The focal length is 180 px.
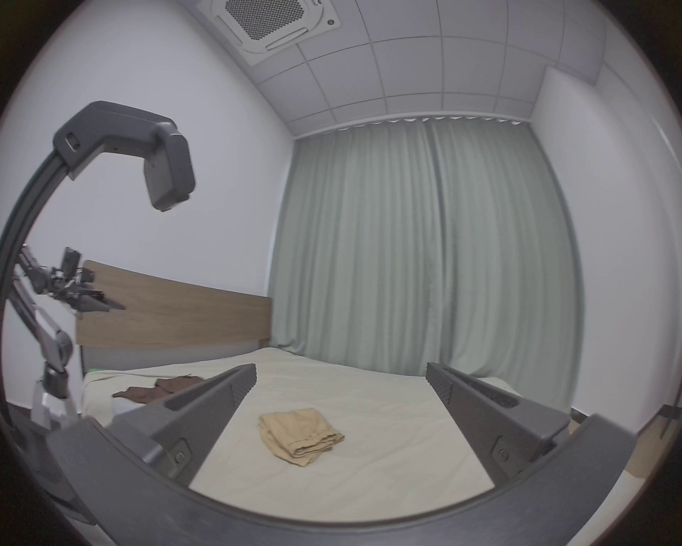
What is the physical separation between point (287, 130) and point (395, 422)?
9.588 ft

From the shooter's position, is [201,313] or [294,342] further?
[294,342]

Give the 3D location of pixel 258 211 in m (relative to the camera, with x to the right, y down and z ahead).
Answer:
(-0.785, -0.593, 1.629)

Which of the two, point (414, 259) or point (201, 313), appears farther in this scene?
point (414, 259)

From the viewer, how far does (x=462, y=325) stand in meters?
1.158

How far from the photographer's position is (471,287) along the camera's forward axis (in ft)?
3.855

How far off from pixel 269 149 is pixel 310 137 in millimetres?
681

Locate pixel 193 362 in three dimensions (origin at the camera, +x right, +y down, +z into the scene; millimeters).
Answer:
(-963, 579, 940)

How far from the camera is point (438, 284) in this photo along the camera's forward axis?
124.7cm

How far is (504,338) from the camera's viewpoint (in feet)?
3.348

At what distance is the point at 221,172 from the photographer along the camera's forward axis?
3.927 ft

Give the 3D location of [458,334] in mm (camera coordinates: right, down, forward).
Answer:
(858, 442, 1164)

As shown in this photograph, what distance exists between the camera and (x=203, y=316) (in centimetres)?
104.4

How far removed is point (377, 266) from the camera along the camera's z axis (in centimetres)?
147.6

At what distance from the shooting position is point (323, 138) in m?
1.975

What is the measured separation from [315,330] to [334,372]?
44.4cm

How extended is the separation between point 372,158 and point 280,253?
4.428 feet

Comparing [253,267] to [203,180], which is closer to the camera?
[203,180]

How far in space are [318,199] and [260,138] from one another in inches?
35.81

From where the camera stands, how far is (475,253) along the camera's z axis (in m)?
1.200

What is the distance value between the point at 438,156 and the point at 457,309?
4.497 ft
